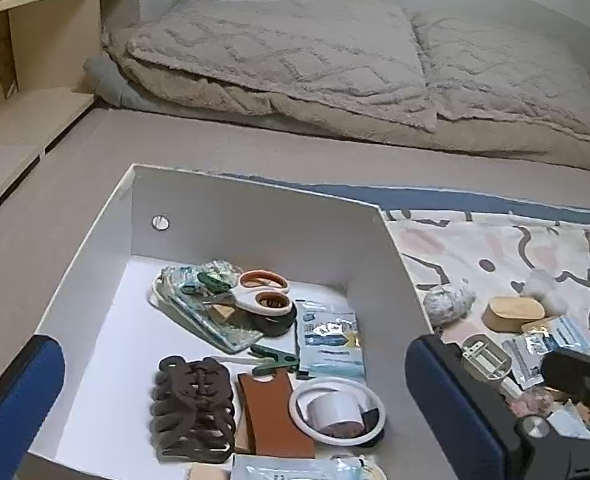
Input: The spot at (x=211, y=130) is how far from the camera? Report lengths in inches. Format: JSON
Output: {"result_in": 32}
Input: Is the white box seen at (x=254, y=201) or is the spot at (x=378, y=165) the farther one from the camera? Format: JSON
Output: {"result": "spot at (x=378, y=165)"}
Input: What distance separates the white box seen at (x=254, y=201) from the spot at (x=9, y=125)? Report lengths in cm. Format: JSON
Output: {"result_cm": 60}
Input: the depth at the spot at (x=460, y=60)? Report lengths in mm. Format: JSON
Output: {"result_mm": 913}
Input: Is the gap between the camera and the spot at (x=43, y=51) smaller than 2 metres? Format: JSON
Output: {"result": true}
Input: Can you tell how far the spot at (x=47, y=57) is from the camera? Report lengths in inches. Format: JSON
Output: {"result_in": 31}
